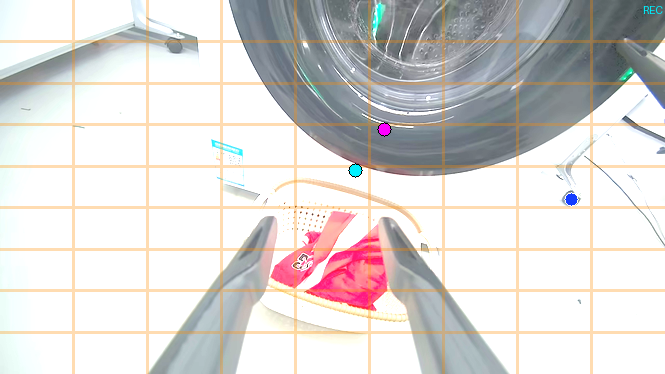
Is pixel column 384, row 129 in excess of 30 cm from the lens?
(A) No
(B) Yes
(B) Yes
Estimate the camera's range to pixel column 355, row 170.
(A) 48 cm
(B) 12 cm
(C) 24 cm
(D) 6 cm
(A) 48 cm
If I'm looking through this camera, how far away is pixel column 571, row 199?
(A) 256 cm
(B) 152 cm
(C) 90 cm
(C) 90 cm
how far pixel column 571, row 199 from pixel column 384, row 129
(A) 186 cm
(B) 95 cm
(B) 95 cm
